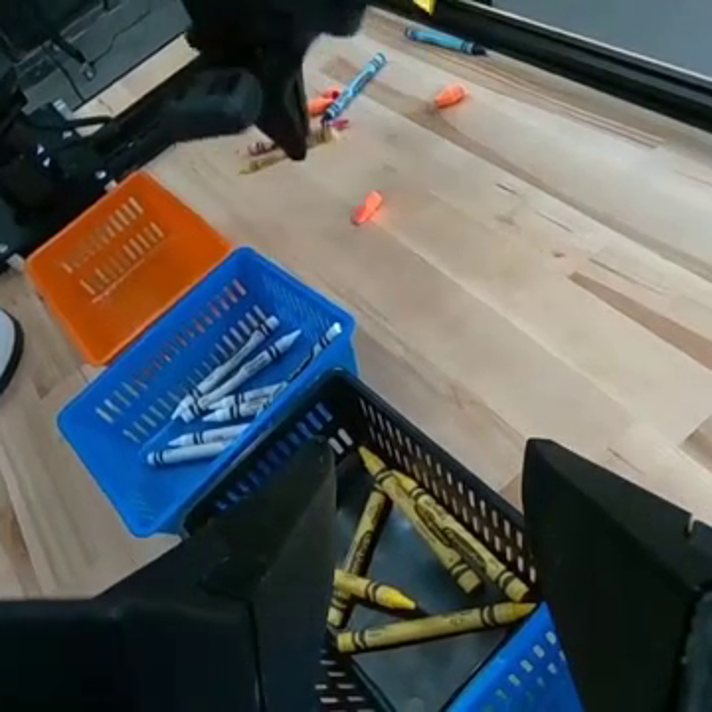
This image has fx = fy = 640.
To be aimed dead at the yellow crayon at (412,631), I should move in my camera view down.
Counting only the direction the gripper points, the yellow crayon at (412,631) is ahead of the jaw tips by 13.4 cm.
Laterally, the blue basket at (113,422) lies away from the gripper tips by 17.2 cm to the left.
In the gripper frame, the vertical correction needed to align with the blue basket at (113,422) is 11.9 cm down.
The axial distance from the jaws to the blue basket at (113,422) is 25.3 cm.
